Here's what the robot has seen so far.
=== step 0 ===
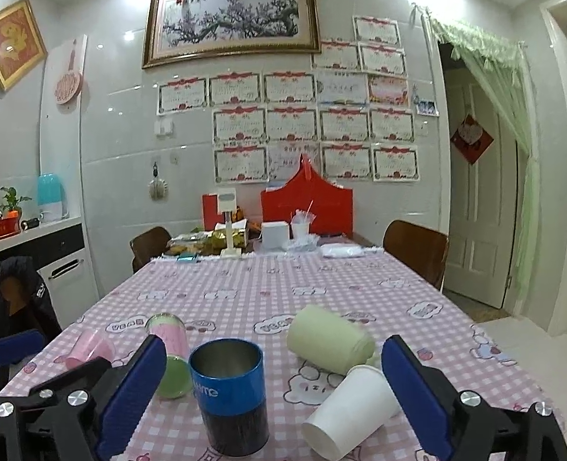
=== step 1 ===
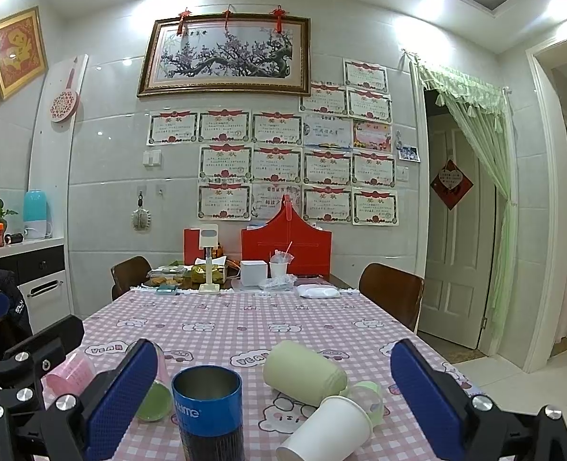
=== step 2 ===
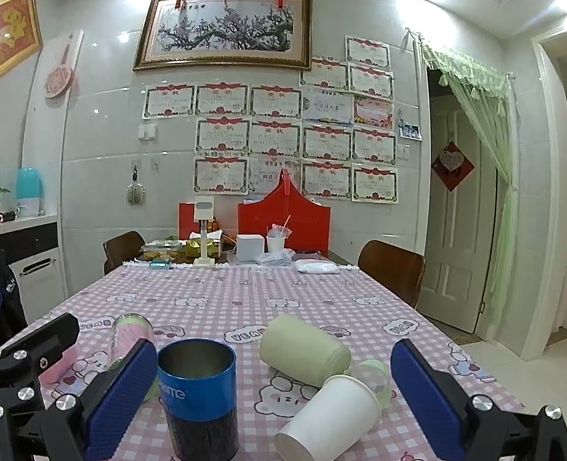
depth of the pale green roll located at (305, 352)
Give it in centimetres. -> 33.0 centimeters
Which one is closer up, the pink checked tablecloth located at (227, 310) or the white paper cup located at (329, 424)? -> The white paper cup
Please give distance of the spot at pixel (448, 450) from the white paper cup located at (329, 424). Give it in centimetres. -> 17.8 centimeters
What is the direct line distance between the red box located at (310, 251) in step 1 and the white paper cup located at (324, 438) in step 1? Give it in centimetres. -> 110.9 centimeters
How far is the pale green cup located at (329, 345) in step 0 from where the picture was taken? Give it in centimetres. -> 34.6 centimeters
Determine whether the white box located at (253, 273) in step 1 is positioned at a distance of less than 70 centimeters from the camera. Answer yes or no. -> No
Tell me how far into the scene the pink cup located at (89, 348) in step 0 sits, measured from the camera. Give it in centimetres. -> 32.4 centimeters
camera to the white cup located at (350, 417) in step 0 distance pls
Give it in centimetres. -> 21.9 centimeters
